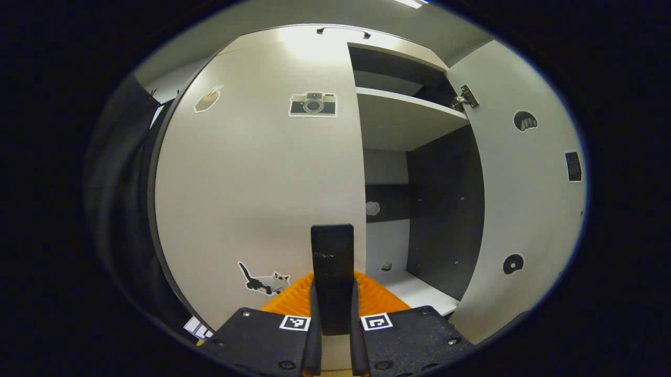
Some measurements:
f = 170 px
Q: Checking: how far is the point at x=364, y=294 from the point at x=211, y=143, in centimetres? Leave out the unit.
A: 20.9
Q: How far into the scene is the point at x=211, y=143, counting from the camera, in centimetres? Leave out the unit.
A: 13.5
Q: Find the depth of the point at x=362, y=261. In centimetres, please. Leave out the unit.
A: 15.0
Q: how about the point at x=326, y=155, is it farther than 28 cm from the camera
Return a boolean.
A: False
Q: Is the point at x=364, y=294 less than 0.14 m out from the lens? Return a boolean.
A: True
